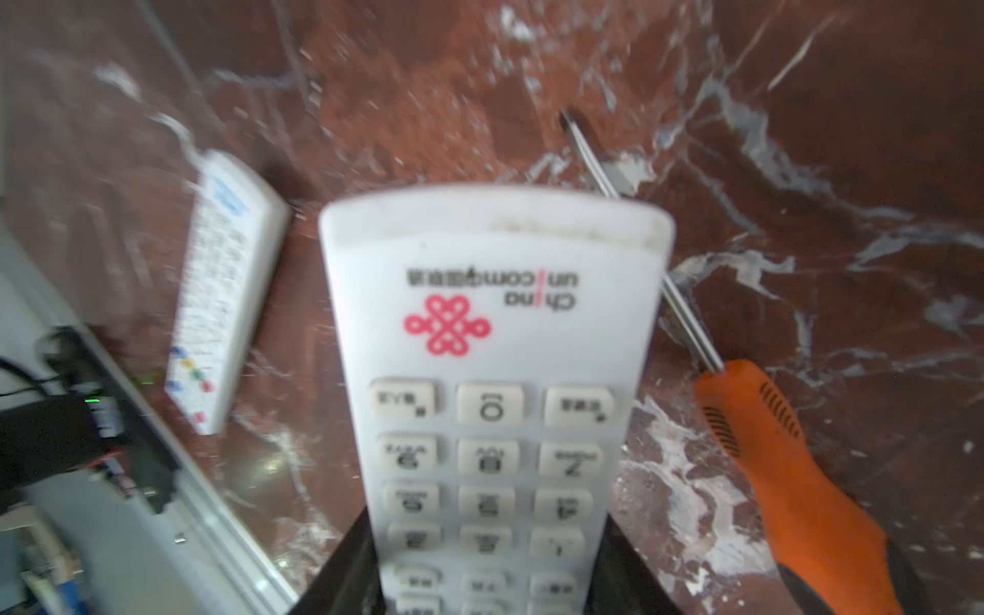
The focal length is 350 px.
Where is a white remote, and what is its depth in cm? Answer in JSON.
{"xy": [495, 329], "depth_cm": 4.9}
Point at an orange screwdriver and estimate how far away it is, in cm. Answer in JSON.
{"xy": [788, 468], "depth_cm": 10.2}
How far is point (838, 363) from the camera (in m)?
0.109
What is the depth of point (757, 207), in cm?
11.0
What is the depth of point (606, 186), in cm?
12.6
